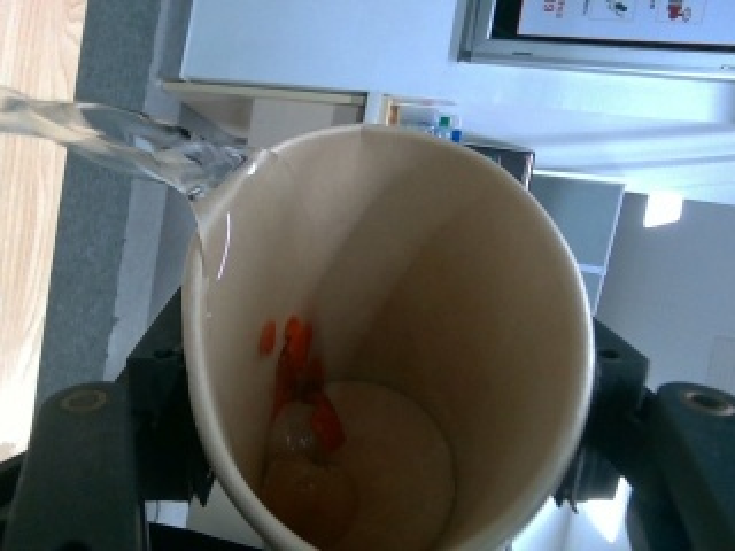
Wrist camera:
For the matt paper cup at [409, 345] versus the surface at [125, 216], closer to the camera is the matt paper cup at [409, 345].
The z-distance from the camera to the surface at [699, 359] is 218 centimetres.
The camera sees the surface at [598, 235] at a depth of 198 centimetres.
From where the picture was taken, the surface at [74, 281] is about 128 centimetres away.
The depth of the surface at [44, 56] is 39 centimetres.
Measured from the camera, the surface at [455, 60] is 136 centimetres away.
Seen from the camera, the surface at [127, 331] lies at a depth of 154 centimetres.
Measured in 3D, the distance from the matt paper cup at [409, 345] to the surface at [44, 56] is 43 centimetres.
